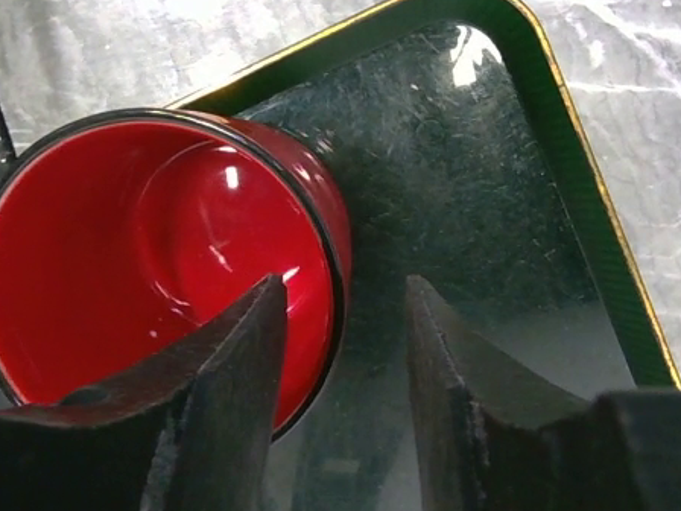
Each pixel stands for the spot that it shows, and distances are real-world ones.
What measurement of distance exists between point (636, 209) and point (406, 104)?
0.309 ft

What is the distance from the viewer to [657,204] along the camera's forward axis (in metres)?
0.215

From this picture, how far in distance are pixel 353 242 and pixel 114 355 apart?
0.090m

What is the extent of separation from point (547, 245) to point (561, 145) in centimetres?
3.8

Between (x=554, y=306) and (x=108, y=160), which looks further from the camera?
(x=554, y=306)

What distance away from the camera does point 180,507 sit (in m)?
0.072

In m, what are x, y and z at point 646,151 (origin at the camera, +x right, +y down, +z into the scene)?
(0.112, -0.038, 0.211)

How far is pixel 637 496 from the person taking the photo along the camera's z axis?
3.1cm

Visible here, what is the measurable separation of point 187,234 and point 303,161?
0.194 feet

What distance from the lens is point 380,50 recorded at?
0.207m

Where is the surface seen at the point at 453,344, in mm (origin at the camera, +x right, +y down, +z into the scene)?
(19, 14, 98)

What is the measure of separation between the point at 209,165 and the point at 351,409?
11.0cm

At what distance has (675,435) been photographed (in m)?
0.032

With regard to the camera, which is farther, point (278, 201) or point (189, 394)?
point (278, 201)

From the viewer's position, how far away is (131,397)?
0.253 feet

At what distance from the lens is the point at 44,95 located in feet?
0.726

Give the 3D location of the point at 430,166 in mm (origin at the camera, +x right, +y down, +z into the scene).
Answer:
(33, -32, 215)

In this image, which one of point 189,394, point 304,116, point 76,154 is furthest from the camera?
point 304,116

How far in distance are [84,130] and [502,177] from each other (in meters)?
0.142

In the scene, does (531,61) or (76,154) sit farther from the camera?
(531,61)

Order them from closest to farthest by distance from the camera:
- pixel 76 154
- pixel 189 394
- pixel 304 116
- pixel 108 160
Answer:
pixel 189 394 → pixel 76 154 → pixel 108 160 → pixel 304 116

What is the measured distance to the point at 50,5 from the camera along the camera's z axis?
213 millimetres

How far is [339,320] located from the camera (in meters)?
0.142
